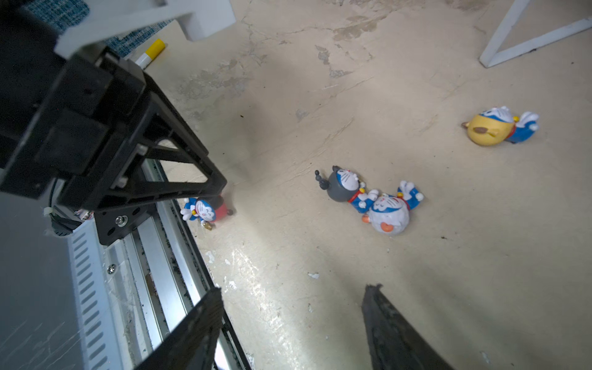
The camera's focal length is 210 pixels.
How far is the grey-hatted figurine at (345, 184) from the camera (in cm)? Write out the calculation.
Actual span ≈ 2.7 cm
Opposite edges: (337, 201), (352, 172)
Apparent span = √((352 - 337)² + (201 - 172)²) = 33 px
Depth = focal length × actual span / apparent span = 210 × 2.7 / 33 = 17.2 cm
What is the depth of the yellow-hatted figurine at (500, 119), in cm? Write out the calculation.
Actual span ≈ 2.5 cm
Opposite edges: (499, 108), (502, 140)
Apparent span = √((502 - 499)² + (140 - 108)²) = 32 px
Depth = focal length × actual span / apparent span = 210 × 2.5 / 32 = 16.4 cm
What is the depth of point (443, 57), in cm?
23.5
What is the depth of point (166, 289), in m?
0.21
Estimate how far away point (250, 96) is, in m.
0.28
